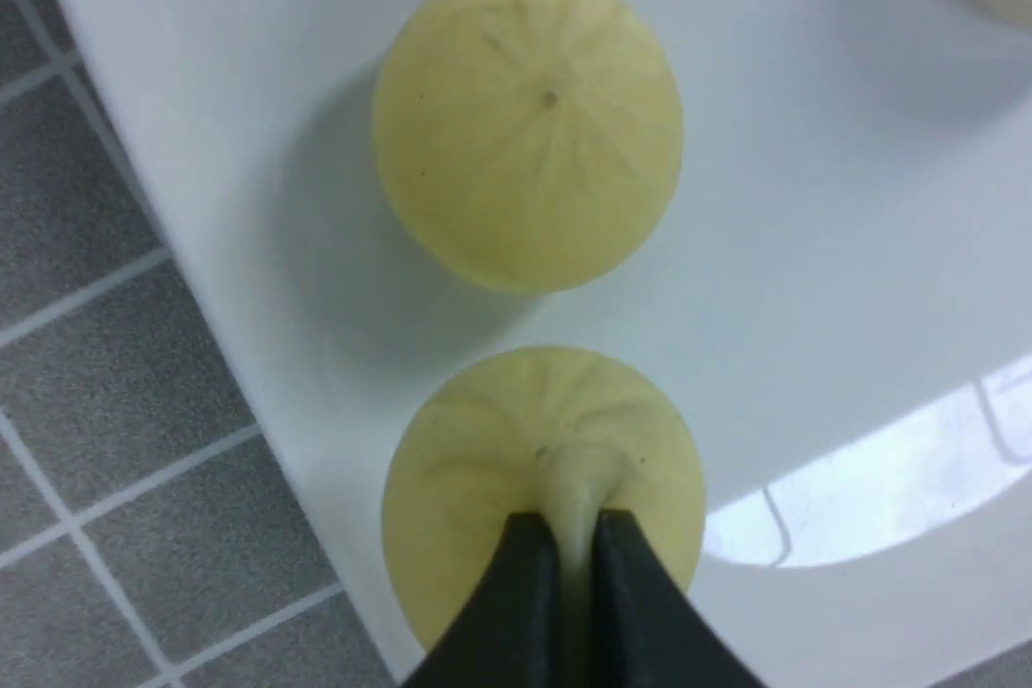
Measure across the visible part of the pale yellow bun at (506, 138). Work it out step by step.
True span ~ 5.0 cm
Edges: (372, 138), (683, 138)
Span in the image = 683 - 372 = 311 px
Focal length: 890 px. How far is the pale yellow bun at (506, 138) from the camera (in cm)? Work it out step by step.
Distance = focal length * true span / span in the image = 890 * 5.0 / 311 = 14.3 cm
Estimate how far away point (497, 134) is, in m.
0.133
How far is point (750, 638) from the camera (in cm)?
19.5
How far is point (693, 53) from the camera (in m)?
0.176
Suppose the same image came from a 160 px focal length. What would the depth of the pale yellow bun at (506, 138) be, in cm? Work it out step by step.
Distance = focal length * true span / span in the image = 160 * 5.0 / 311 = 2.6 cm
